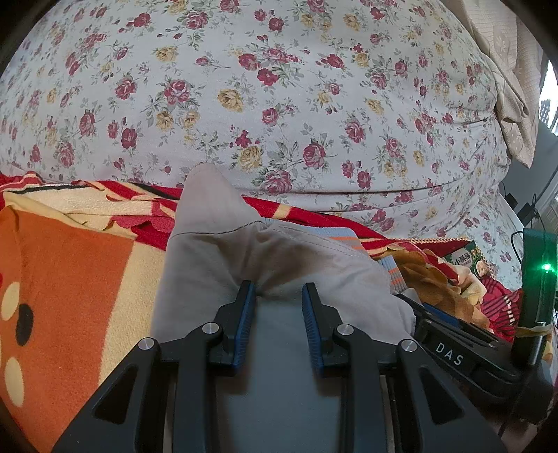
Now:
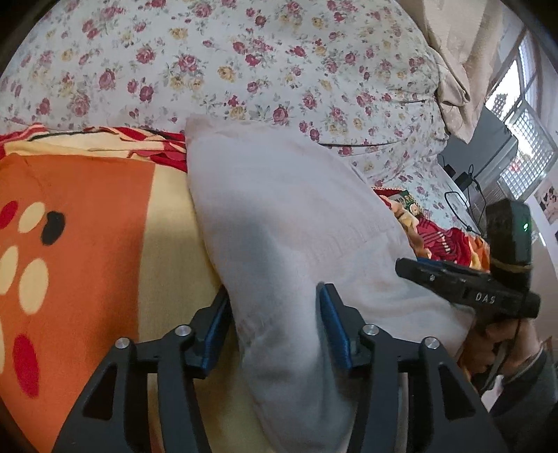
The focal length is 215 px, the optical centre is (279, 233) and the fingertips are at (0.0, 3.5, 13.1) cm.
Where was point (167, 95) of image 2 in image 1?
[154, 138]
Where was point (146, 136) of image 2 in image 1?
[135, 193]
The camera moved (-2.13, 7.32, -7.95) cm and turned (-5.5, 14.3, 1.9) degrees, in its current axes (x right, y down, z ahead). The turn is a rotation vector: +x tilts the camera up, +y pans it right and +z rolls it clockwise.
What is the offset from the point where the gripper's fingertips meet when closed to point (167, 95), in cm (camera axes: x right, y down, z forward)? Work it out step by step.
Same point in image 1: (154, 138)
Lens distortion: large, but it mostly cancels out here
Corrected for the turn = (154, 138) rotated by (5.5, -14.3, -1.9) degrees = (52, 94)
Shift in x = 52 − 167 = -115 px
Pixels from centre = 52 − 279 = -227 px
Depth = (focal length × move right − pixels from centre × move ahead) / shift = (215 × (-2.13) − (-227) × (-7.95)) / (-115) = (-457.95 − 1804.65) / (-115) = -2262.6 / (-115) = 19.7 cm
Right of the camera ≈ -13.7 cm
Down from the camera ≈ -17.0 cm
From the fingertips = (right, down, depth) − fingertips = (-13.7, -17.0, 19.7) − (0.0, 3.5, 13.1) = (-13.7, -20.5, 6.6) cm
Between the fingers? no
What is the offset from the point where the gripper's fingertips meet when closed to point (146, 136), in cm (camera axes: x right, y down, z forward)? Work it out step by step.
Same point in image 1: (135, 193)
Lens distortion: large, but it mostly cancels out here
Corrected for the turn = (135, 193) rotated by (5.5, -14.3, -1.9) degrees = (31, 165)
Shift in x = 31 − 146 = -115 px
Pixels from centre = 31 − 279 = -248 px
Depth = (focal length × move right − pixels from centre × move ahead) / shift = (215 × (-2.13) − (-248) × (-7.95)) / (-115) = (-457.95 − 1971.6) / (-115) = -2429.55 / (-115) = 21.1 cm
Right of the camera ≈ -16.7 cm
Down from the camera ≈ -12.2 cm
From the fingertips = (right, down, depth) − fingertips = (-16.7, -12.2, 21.1) − (0.0, 3.5, 13.1) = (-16.7, -15.7, 8.0) cm
Between the fingers? no
